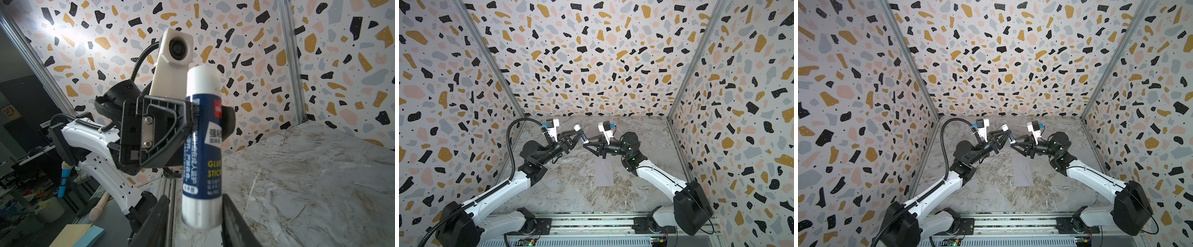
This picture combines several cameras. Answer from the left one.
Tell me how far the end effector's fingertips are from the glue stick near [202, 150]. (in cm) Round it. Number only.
4
